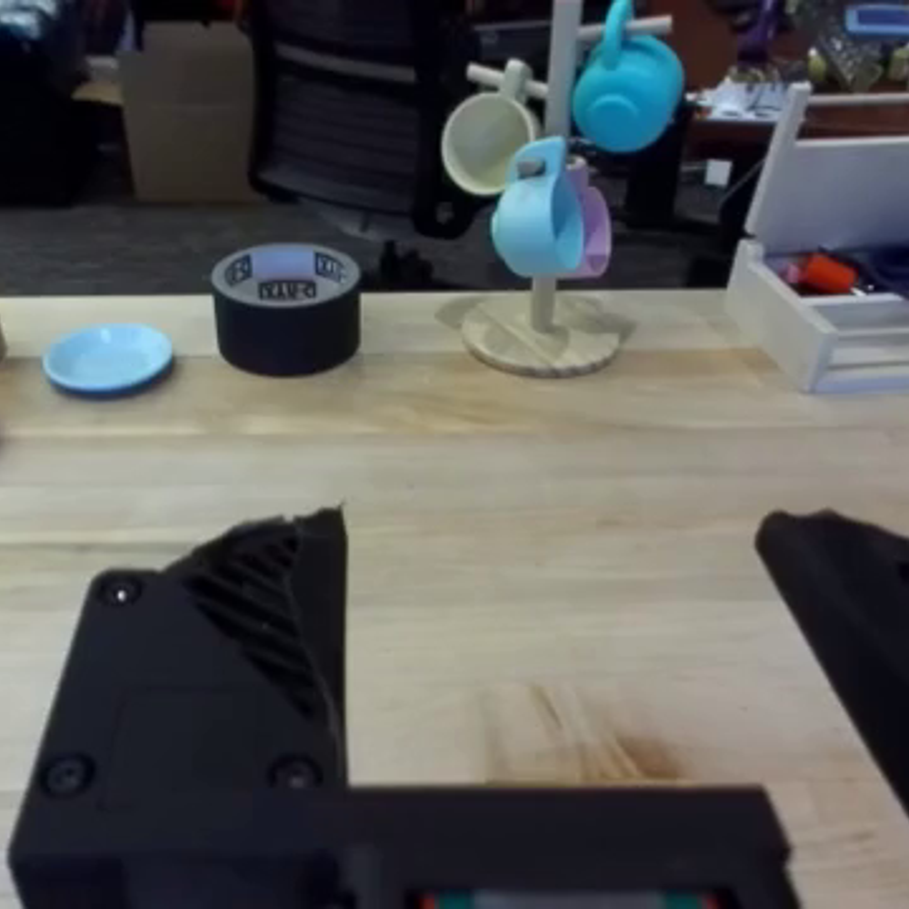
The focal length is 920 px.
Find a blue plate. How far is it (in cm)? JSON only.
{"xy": [109, 357], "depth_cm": 58.9}
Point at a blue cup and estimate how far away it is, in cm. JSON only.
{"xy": [541, 203], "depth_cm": 49.8}
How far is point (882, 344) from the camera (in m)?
0.566
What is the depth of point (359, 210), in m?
1.756
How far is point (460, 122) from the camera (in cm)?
53.5
